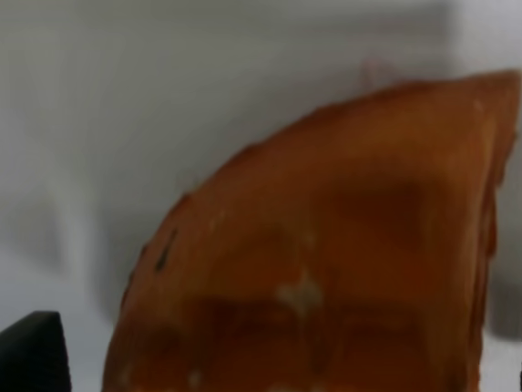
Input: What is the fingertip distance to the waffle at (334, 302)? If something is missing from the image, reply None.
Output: ~3 centimeters.
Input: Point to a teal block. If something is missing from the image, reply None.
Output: None
